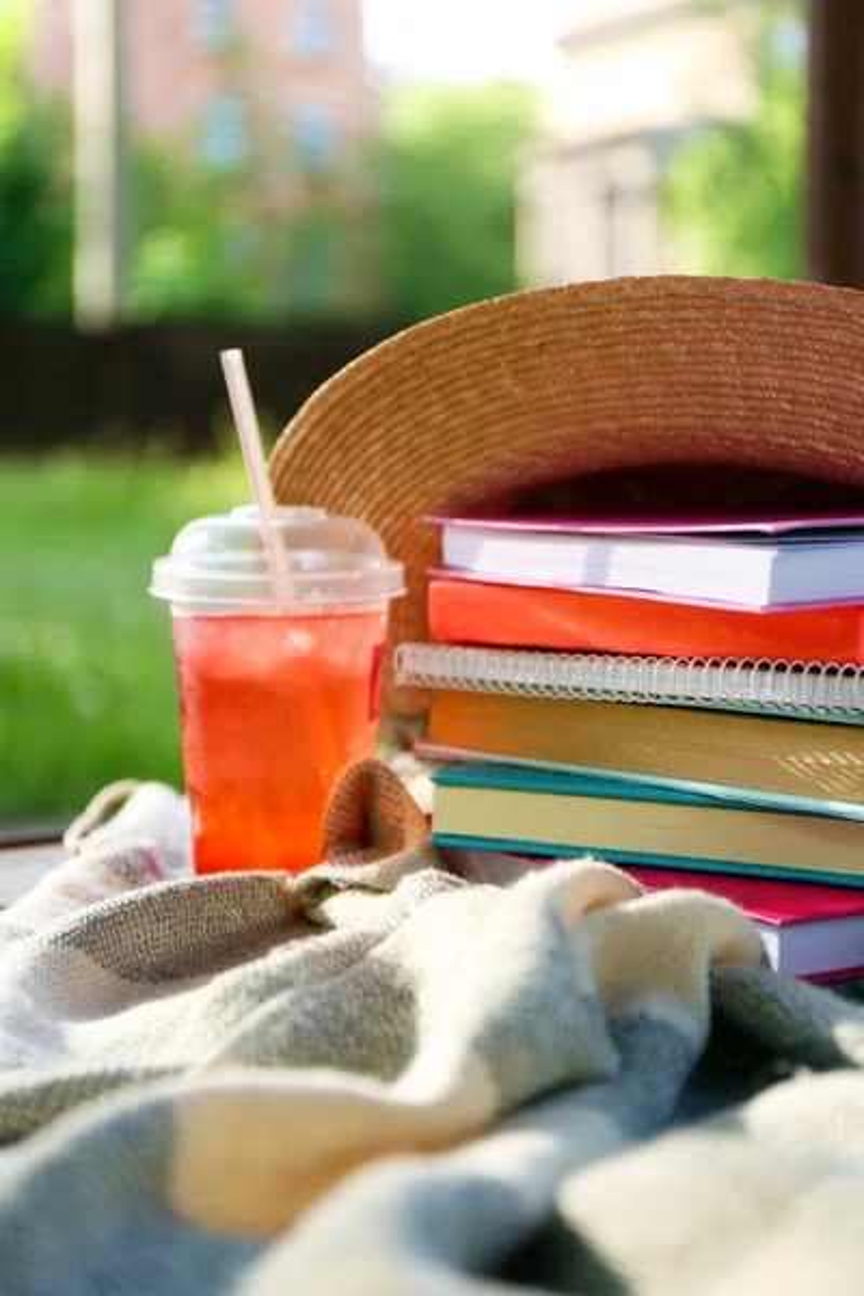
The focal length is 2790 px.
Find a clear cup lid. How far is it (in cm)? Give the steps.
Location: (303, 551)
Opposite edges: (156, 562), (400, 564)
Apparent size = sqrt((400 - 156)^2 + (564 - 562)^2) = 244 px
Real size: about 9.5 cm
Distance = focal length * real size / apparent size = 2790 * 9.5 / 244 = 108.6 cm
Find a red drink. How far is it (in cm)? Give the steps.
Location: (273, 677)
Opposite edges: (255, 867), (290, 508)
Apparent size = sqrt((290 - 255)^2 + (867 - 508)^2) = 361 px
Real size: about 14.0 cm
Distance = focal length * real size / apparent size = 2790 * 14.0 / 361 = 108.2 cm
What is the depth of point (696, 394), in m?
1.045
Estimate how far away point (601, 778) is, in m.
1.042
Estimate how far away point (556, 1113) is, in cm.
79.5
